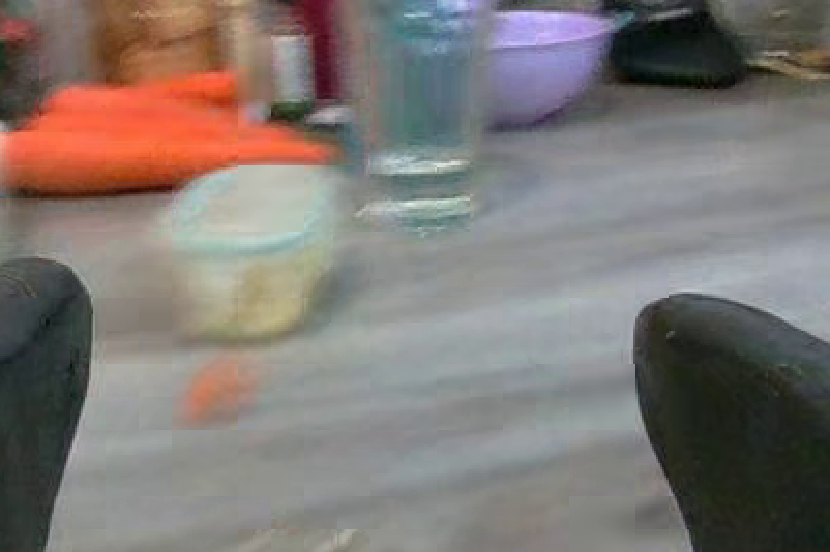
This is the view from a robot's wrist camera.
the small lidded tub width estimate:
6.8cm.
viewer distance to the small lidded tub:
30.4cm.
